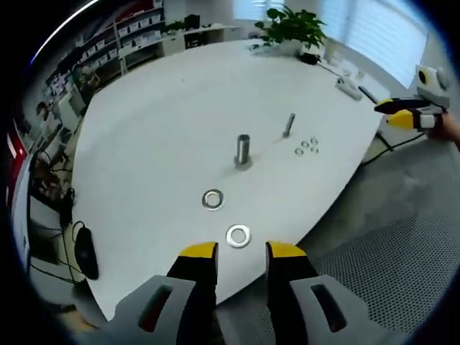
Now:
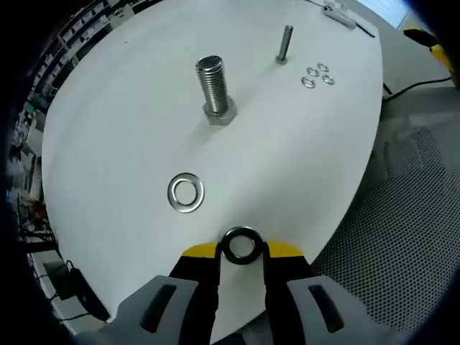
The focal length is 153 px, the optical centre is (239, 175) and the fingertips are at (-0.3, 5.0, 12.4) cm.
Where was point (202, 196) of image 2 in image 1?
[223, 203]
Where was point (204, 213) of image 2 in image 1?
[222, 213]
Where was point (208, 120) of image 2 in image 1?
[234, 165]
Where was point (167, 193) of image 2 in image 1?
[202, 198]
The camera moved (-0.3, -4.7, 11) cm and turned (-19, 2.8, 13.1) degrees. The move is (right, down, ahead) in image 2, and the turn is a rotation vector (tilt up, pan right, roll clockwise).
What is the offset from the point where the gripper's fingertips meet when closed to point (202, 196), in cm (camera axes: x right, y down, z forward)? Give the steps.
Match in image 1: (223, 203)
Lens distortion: small
With the camera's turn undone = (223, 203) rotated by (19, -2.8, -13.1) degrees = (217, 156)
Parallax in y = 156 - 196 = -40 px
Pixels from centre = 156 - 175 = -19 px
Depth = (focal length · move down - pixels from centre · move ahead) / parallax = (153 · (-4.7) - (-19) · 11) / (-40) = (-719.1 - (-209)) / (-40) = -510.1 / (-40) = 12.8 cm
Right of the camera = (x - centre x) · depth / focal length = (202 - 239) · 12.8 / 153 = -3.1 cm
Down from the camera = (y - centre y) · depth / focal length = (196 - 175) · 12.8 / 153 = 1.8 cm
From the fingertips = (right, down, depth) - fingertips = (-3.1, 1.8, 12.8) - (-0.3, 5.0, 12.4) = (-2.8, -3.2, 0.4) cm
Between the fingers? no
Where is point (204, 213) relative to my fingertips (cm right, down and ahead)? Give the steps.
Match in image 1: (222, 213)
Lens distortion: small
With the camera's turn undone = (222, 213) rotated by (19, -2.8, -13.1) degrees = (218, 166)
Parallax in y = 166 - 213 = -47 px
Pixels from centre = 166 - 175 = -9 px
Depth = (focal length · move down - pixels from centre · move ahead) / parallax = (153 · (-4.7) - (-9) · 11) / (-47) = (-719.1 - (-99)) / (-47) = -620.1 / (-47) = 13.2 cm
Right of the camera ≈ -3.2 cm
Down from the camera ≈ 3.5 cm
From the fingertips = (right, down, depth) - fingertips = (-3.2, 3.5, 13.2) - (-0.3, 5.0, 12.4) = (-2.9, -1.5, 0.8) cm
Between the fingers? maybe
